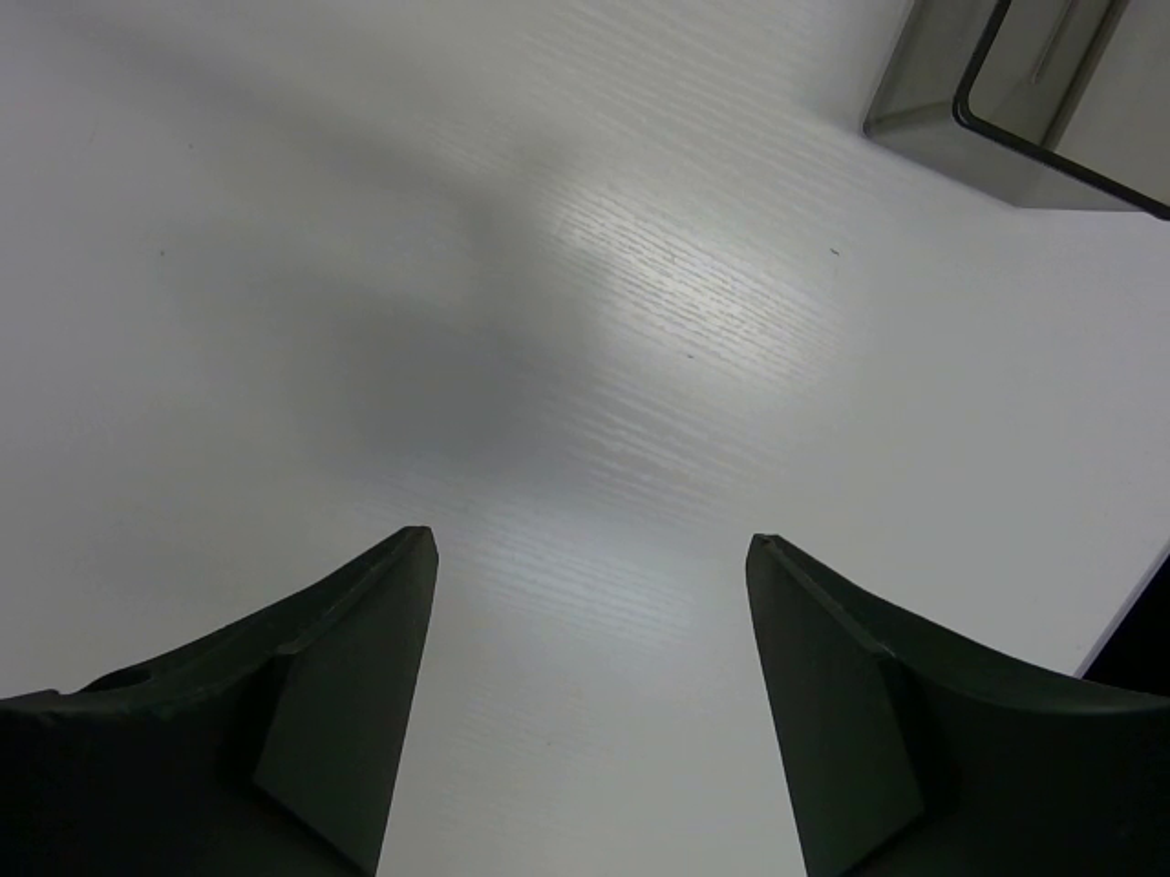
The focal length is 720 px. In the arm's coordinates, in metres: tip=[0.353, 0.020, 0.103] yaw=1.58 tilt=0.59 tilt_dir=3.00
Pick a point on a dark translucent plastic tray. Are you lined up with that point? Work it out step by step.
Dark translucent plastic tray: pixel (1024, 110)
Where the gripper would land: (553, 417)
Error right in the picture ≈ 0.166 m
Error up in the picture ≈ 0.107 m
Picture right, in the arm's axes = (cos(yaw), sin(yaw)) = (cos(1.58), sin(1.58)) = (-0.009, 1.000)
Picture up, in the arm's axes = (-sin(yaw), cos(yaw)) = (-1.000, -0.009)
Move = error right × picture right + error up × picture up = 0.166 × (-0.009, 1.000) + 0.107 × (-1.000, -0.009) = (-0.108, 0.165) m
New position = tip + move = (0.353, 0.020) + (-0.108, 0.165) = (0.245, 0.185) m
Length of the move = √((-0.108)² + 0.165²) = 0.197 m
Lined up (within 0.02 m)? 0.197 ≥ 0.02, so no
